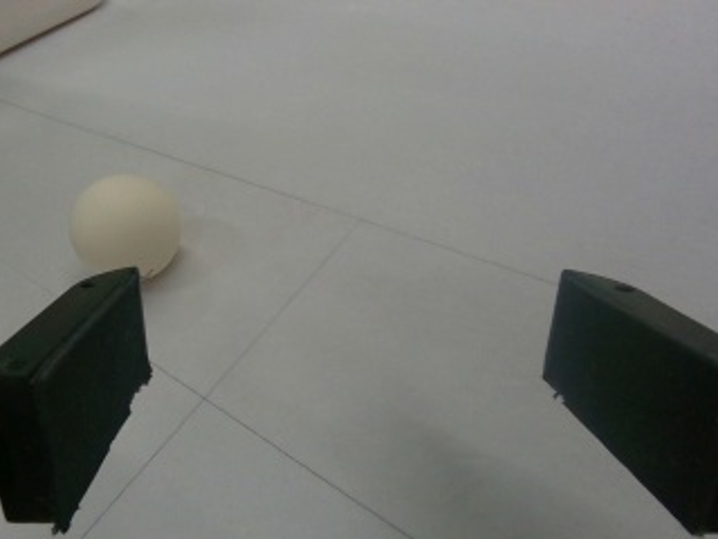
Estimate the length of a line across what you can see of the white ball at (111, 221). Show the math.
Real span ≈ 3.6 cm
Edge pixels: (73, 216), (177, 232)
Span in the image = √((177 - 73)² + (232 - 216)²) = 105 px
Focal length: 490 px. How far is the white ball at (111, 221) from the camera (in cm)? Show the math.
Depth = focal length × real span / span in the image = 490 × 3.6 / 105 = 16.8 cm
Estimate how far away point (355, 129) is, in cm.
24.3
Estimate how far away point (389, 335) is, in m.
0.16
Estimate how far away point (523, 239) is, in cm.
17.6
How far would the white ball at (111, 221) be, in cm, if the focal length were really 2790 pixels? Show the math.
Depth = focal length × real span / span in the image = 2790 × 3.6 / 105 = 95.7 cm
